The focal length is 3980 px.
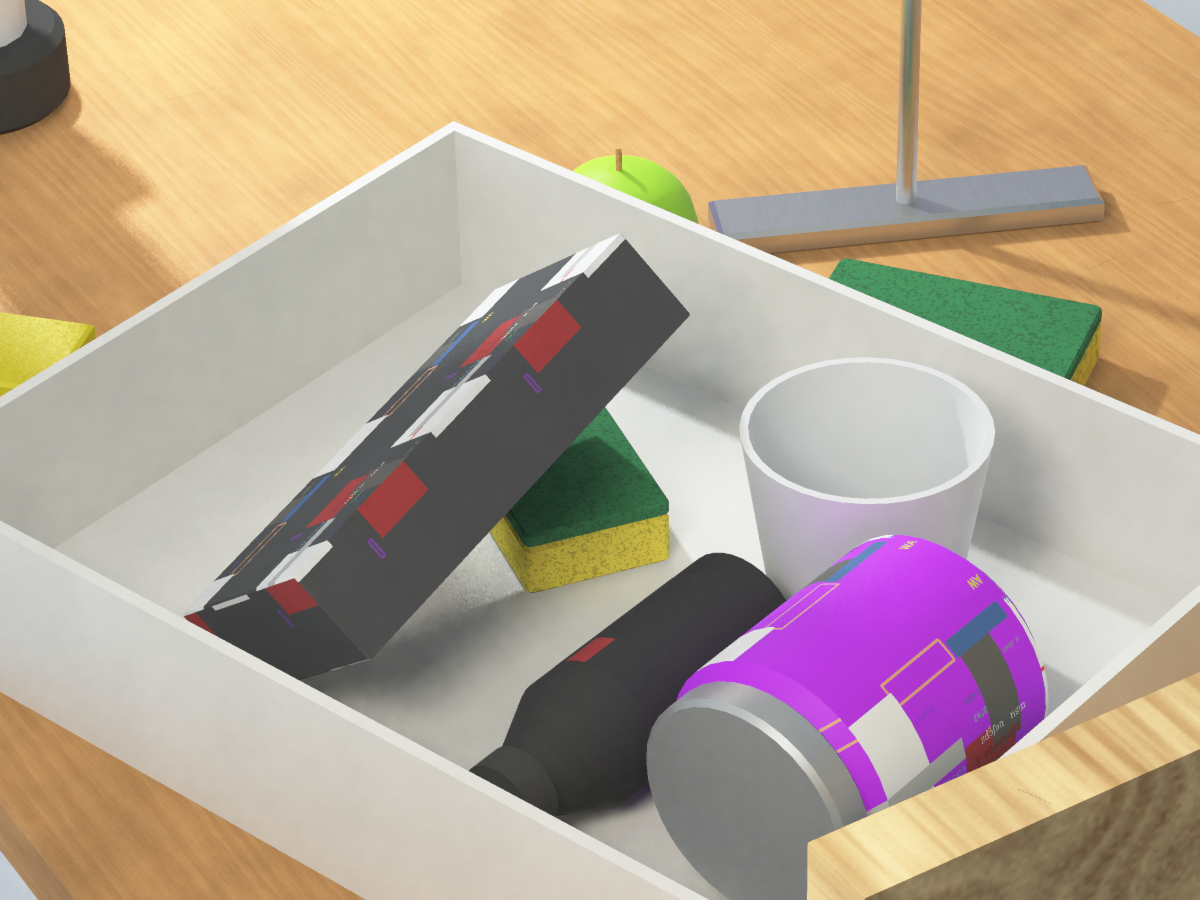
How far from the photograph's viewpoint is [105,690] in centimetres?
135.8

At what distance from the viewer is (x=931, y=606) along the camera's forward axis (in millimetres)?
1286

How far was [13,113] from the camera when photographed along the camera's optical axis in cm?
171.2

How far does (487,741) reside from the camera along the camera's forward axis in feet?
4.503

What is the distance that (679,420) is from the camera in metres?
1.527

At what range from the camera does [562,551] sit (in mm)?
1432

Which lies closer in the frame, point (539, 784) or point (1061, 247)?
point (539, 784)

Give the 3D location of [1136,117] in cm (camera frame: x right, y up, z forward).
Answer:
(23.0, 14.3, 171.0)

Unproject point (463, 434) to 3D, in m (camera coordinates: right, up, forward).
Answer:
(-0.046, 0.005, 1.344)

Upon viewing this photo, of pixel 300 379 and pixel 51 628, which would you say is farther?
pixel 300 379

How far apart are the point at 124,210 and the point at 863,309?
0.363 m

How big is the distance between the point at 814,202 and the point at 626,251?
265 millimetres

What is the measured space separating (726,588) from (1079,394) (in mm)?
152

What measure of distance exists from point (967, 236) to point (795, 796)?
444 millimetres

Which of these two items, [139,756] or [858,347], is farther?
[858,347]

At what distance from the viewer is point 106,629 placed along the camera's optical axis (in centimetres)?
134.0

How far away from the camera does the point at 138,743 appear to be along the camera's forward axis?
136.0 centimetres
